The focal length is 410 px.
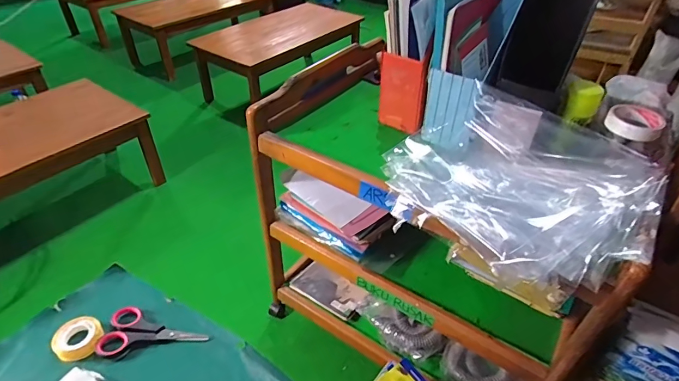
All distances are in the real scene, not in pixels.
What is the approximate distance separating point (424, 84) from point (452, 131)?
111 mm

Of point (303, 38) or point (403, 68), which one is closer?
point (403, 68)

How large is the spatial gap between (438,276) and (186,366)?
2.039ft

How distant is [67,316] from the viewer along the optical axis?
0.47 metres

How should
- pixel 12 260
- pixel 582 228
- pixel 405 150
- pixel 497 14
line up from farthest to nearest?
1. pixel 12 260
2. pixel 497 14
3. pixel 405 150
4. pixel 582 228

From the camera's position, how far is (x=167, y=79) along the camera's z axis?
2470mm

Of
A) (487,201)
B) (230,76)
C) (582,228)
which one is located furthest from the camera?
(230,76)

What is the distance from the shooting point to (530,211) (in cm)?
66.1

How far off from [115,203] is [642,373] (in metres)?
1.77

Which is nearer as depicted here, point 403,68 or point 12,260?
point 403,68

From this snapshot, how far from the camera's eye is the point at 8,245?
4.702 feet

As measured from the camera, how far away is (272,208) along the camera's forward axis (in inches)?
40.63

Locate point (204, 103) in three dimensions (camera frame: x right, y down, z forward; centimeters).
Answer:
(-76.3, -49.5, 230.4)

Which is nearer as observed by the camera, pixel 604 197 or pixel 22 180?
pixel 604 197

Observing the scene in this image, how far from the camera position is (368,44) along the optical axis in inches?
45.40

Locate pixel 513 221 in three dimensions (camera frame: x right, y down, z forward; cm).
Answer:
(27.6, 4.9, 64.7)

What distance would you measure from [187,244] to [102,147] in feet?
1.54

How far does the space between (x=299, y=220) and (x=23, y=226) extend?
3.745 feet

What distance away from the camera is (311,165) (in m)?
0.82

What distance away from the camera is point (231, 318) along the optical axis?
1312 mm

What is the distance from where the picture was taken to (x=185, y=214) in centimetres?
164.9

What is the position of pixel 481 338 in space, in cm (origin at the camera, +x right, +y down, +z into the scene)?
(28.1, 29.4, 80.6)

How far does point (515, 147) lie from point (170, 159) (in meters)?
1.54
